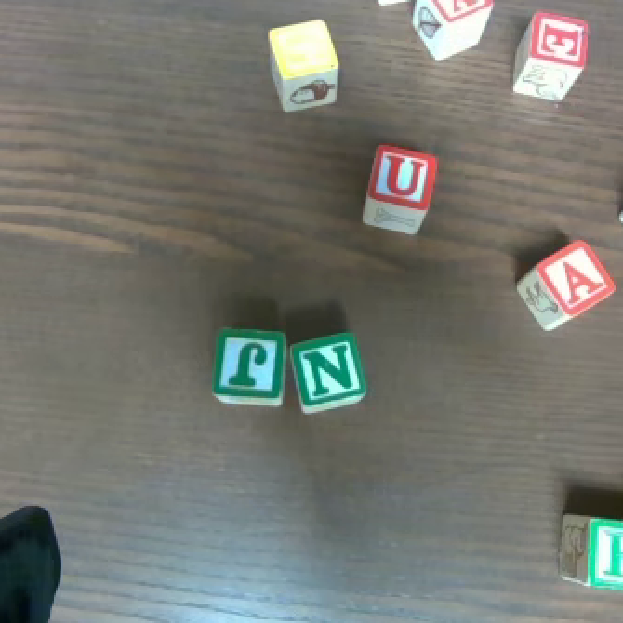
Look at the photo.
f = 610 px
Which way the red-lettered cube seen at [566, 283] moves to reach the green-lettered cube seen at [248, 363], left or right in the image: left.
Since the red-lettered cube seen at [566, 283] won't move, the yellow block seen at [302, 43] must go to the right in the image to meet it.
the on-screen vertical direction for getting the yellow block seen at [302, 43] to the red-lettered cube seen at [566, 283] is down
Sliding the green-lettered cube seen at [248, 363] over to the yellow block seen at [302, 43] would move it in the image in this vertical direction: up.
